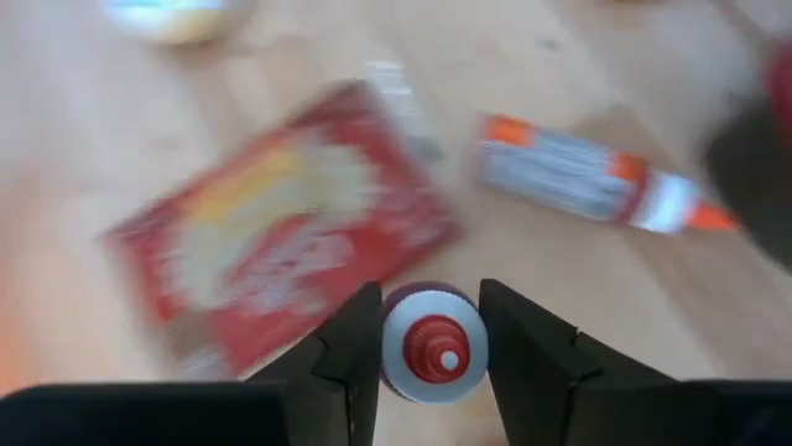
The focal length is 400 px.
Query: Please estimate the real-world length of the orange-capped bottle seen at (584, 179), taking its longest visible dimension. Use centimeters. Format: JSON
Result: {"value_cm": 12.2}
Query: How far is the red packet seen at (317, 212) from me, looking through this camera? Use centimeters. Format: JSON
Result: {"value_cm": 20.7}
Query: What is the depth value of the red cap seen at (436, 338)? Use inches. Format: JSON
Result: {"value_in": 3.6}
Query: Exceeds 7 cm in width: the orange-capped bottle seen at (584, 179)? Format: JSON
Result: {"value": false}
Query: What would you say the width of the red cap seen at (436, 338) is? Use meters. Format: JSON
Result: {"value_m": 0.015}
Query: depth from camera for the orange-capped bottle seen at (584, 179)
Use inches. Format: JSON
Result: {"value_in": 7.1}
